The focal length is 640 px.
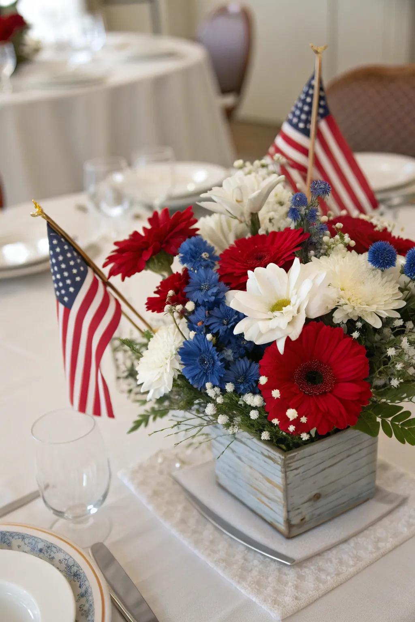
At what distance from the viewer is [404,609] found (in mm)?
561

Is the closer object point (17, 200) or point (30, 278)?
point (30, 278)

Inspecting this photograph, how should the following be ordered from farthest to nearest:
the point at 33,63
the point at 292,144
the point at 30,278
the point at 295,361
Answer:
the point at 33,63
the point at 30,278
the point at 292,144
the point at 295,361

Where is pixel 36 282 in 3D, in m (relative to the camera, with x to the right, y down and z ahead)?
(-0.33, -0.05, 1.22)

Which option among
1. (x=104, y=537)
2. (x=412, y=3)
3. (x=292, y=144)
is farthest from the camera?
(x=412, y=3)

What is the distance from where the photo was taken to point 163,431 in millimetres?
837

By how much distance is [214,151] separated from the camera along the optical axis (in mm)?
2951

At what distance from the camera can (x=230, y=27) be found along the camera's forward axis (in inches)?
152

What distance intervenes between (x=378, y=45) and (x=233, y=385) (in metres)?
4.83

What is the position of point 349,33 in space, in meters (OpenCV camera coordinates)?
(1.07, -2.10, 4.82)

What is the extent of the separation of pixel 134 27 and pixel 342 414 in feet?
19.7

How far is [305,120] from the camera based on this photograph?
101 centimetres

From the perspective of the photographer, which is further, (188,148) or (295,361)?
(188,148)

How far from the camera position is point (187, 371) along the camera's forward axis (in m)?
0.52

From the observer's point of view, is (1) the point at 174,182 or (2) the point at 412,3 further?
(2) the point at 412,3

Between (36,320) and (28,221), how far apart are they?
1.41 feet

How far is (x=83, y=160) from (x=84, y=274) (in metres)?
1.92

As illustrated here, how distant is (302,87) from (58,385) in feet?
16.1

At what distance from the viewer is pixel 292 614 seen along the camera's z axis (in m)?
0.56

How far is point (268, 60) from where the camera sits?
5.52 m

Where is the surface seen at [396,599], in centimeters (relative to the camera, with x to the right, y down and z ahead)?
(17, 26, 57)

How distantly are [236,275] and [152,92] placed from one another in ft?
7.21

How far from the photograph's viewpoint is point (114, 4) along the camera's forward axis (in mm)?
5773
